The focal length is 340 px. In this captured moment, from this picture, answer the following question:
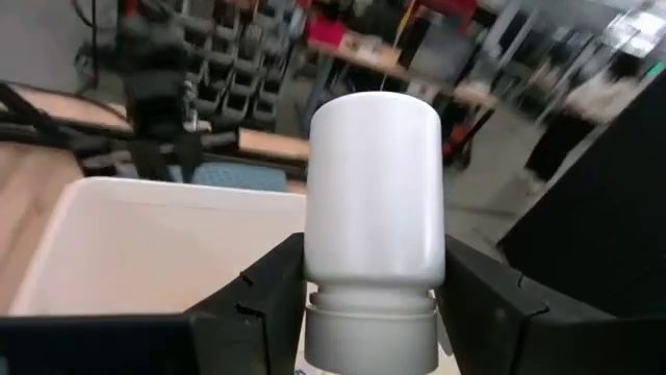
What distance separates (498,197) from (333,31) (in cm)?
193.7

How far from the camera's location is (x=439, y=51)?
94.50 inches

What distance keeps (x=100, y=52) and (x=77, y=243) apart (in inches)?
92.58

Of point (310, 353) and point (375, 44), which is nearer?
point (310, 353)

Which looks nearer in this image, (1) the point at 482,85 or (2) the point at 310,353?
(2) the point at 310,353

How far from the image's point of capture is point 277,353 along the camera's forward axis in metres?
0.070

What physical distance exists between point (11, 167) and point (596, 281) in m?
2.118

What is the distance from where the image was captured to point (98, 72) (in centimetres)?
211.7

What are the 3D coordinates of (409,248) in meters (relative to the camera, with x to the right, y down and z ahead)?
(0.019, 0.015, 0.085)

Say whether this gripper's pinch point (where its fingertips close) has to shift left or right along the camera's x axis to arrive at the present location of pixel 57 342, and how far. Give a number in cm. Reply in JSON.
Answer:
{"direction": "left", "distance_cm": 4.0}

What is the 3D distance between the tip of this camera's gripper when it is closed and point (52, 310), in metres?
0.288

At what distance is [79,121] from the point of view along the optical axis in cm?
65.0

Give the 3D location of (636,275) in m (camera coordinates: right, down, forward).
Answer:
(1.317, 0.378, 1.454)

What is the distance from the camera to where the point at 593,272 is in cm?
161.6

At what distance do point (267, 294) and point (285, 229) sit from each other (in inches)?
13.64

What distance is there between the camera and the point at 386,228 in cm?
8.6

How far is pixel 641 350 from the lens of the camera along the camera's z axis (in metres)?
0.039

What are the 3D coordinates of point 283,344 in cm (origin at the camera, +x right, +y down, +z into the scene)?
(-1.1, 3.4, 7.4)

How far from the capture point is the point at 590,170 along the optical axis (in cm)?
173.7

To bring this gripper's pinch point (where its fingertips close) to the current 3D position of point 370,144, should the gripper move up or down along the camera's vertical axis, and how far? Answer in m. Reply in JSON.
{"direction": "up", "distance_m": 0.031}

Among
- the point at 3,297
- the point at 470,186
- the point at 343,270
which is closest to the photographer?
the point at 343,270

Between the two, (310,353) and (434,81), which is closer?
(310,353)

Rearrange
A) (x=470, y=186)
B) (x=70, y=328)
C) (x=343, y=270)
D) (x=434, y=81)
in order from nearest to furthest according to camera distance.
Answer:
1. (x=70, y=328)
2. (x=343, y=270)
3. (x=434, y=81)
4. (x=470, y=186)

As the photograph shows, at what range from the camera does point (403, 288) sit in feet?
0.277

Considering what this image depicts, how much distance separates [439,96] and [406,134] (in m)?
2.993

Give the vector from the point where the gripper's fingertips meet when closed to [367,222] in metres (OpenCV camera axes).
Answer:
(-0.002, -0.010, -0.022)

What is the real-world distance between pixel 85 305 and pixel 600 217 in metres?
2.021
